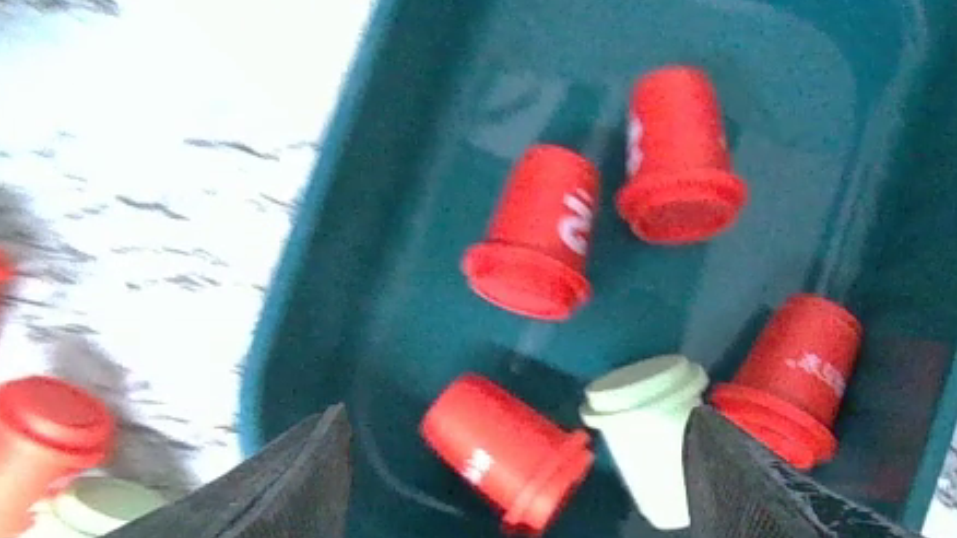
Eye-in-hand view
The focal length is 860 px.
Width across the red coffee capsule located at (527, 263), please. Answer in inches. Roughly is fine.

1 in

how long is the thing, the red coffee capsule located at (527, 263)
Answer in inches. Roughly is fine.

2 in

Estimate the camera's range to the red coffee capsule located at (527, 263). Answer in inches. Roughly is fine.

9 in

